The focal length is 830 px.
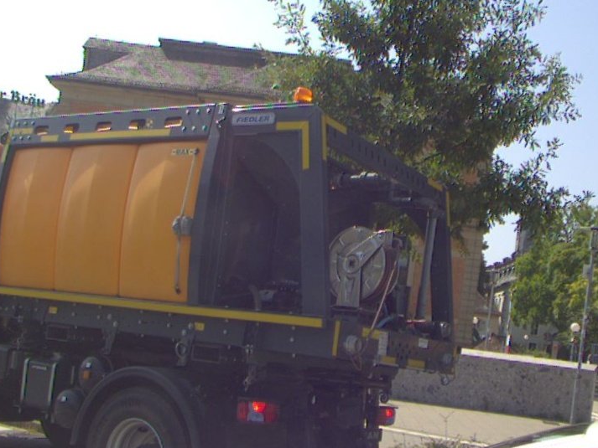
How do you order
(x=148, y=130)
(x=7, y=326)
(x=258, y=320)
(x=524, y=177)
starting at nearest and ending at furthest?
(x=258, y=320), (x=148, y=130), (x=524, y=177), (x=7, y=326)

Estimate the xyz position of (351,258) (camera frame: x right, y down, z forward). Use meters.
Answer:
(0.37, 0.24, 5.95)

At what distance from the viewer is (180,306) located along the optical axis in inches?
234

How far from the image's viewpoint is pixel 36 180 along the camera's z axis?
7.10 m

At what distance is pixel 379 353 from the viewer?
5.70 m

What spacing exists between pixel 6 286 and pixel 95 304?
1.00 metres

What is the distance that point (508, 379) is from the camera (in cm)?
1853

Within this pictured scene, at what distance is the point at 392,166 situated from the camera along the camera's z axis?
6606 mm

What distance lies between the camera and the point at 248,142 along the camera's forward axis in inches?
245

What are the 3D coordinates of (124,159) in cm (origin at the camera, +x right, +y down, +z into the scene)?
(-136, -47, 661)

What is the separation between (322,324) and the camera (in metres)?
5.26

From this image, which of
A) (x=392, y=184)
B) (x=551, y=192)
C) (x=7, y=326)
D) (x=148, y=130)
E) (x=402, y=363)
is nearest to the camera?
(x=402, y=363)

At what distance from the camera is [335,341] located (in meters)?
5.14

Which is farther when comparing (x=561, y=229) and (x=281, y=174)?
(x=561, y=229)

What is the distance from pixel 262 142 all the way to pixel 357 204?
6.63 feet

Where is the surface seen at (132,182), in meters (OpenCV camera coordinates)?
(-1.30, -0.29, 6.57)

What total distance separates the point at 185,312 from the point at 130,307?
55cm

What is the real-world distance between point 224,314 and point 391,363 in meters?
1.32

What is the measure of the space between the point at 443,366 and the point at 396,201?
1.40m

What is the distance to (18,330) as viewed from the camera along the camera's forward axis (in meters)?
8.51

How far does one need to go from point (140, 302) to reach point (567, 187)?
3.94m

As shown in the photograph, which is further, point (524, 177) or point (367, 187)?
point (524, 177)
